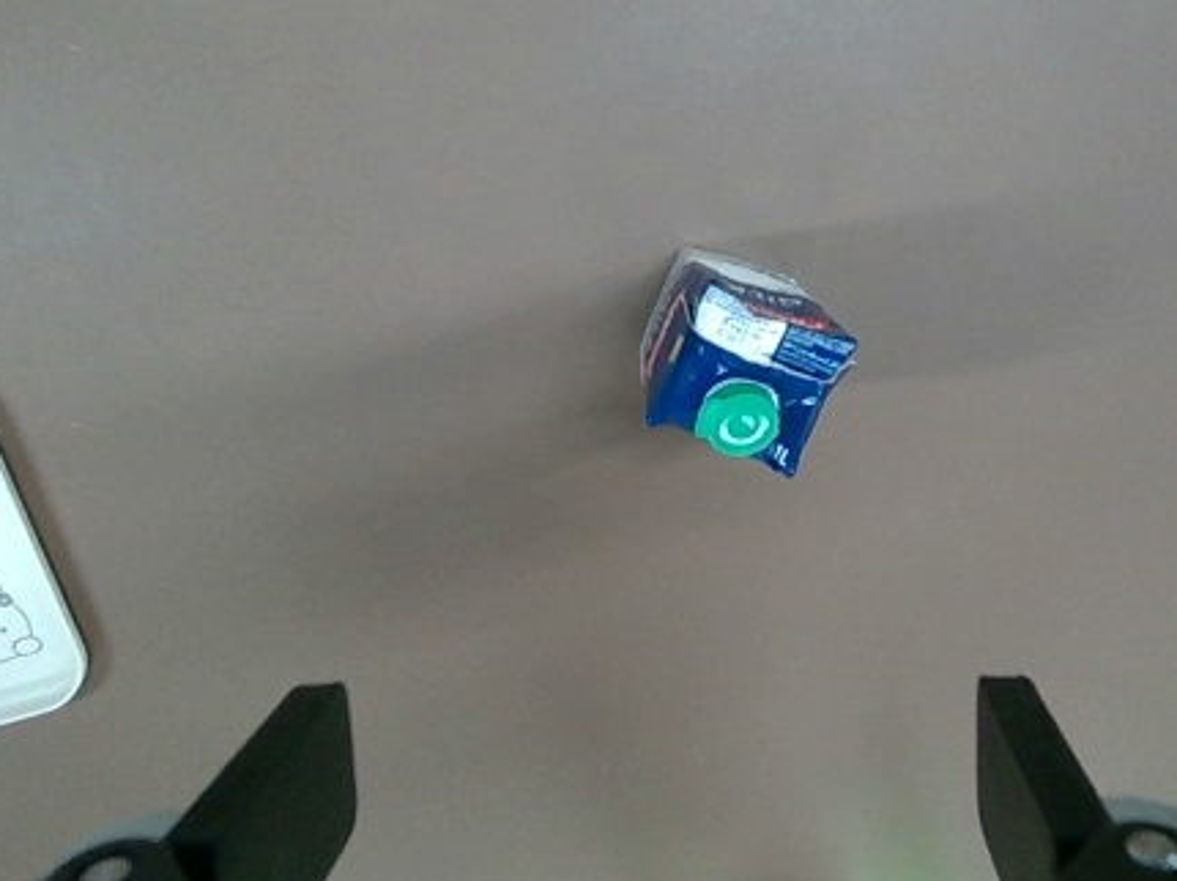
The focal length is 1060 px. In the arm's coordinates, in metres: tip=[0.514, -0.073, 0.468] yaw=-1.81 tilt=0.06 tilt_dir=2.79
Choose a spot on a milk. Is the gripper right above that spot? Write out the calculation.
Milk: at (745, 367)
Spot straight below the gripper: (705, 339)
Error right in the image ~ 0.015 m
Error up in the image ~ -0.012 m
Image right, in the arm's axes = (cos(yaw), sin(yaw)) = (cos(-1.81), sin(-1.81)) = (-0.237, -0.972)
Image up, in the arm's axes = (-sin(yaw), cos(yaw)) = (0.972, -0.237)
Move = error right * image right + error up * image up = 0.015 * (-0.237, -0.972) + (-0.012) * (0.972, -0.237) = (-0.015, -0.012) m
Target = tip + move = (0.514, -0.073) + (-0.015, -0.012) = (0.499, -0.085) m
Length of the move = sqrt((-0.015)**2 + (-0.012)**2) = 0.019 m
Lined up (within 0.02 m)? 0.019 < 0.02, so yes
